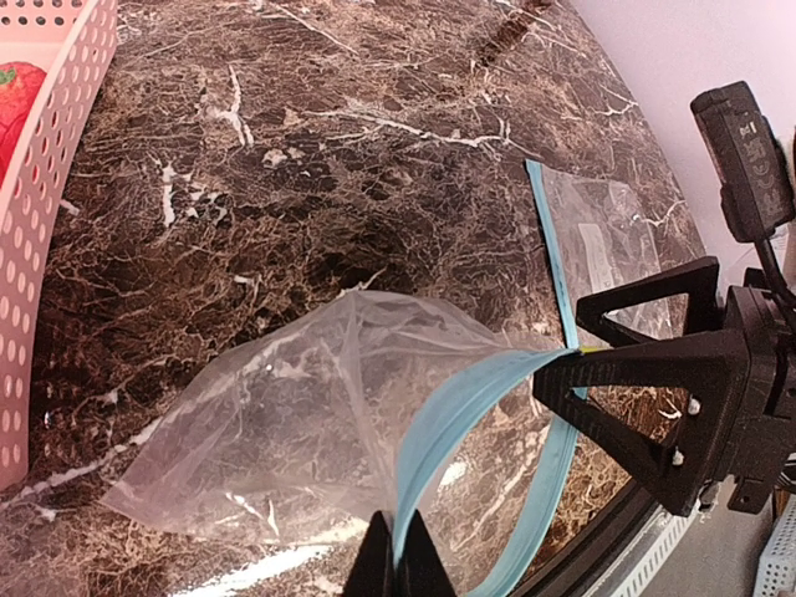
sideways + vertical offset from gripper axis to the pink basket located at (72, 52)
15.1 cm left and 13.7 cm up
Would moving the gripper 6 cm in its pointing direction leave it still before the pink basket? (yes/no)
yes
